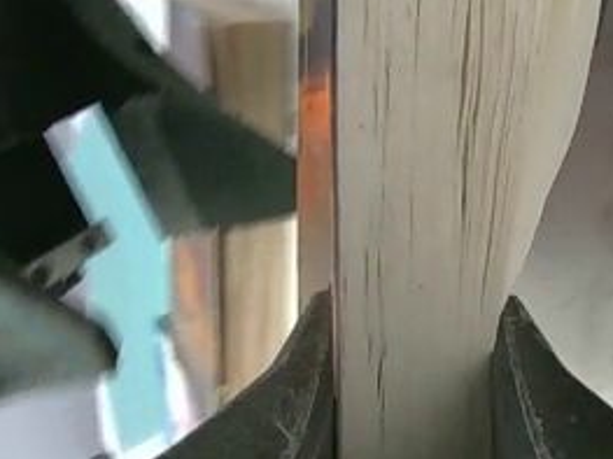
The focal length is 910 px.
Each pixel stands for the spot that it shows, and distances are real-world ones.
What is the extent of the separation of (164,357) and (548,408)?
493 mm

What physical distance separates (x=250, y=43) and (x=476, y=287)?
26.6 cm

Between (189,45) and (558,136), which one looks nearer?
(558,136)

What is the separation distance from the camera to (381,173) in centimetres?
10.7

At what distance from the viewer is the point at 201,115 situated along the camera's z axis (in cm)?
28.7

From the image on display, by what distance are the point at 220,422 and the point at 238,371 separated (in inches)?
12.37

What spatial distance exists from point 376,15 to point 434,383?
0.045 m

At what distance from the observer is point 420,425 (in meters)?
0.112

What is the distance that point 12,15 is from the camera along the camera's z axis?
11.72 inches

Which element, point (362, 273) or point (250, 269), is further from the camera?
point (250, 269)

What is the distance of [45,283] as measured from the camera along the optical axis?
29.7cm

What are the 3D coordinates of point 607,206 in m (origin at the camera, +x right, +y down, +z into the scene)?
(0.071, -0.005, 0.209)

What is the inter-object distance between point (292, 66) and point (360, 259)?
269 millimetres

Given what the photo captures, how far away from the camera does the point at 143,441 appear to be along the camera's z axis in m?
0.699

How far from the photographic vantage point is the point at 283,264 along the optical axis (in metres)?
0.395

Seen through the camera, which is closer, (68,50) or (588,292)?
(588,292)

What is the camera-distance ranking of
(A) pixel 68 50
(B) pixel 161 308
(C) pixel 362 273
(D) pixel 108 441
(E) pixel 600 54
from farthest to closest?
(D) pixel 108 441 > (B) pixel 161 308 > (A) pixel 68 50 > (E) pixel 600 54 > (C) pixel 362 273

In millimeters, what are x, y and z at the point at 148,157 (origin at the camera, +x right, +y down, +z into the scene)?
(-51, -24, 307)

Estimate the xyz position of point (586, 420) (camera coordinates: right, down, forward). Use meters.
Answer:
(0.028, 0.019, 0.090)

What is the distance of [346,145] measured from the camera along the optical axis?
0.106 m

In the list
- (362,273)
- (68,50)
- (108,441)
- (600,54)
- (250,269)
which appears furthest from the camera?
(108,441)

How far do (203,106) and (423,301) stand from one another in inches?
7.41

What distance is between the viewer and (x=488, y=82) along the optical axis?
111 millimetres
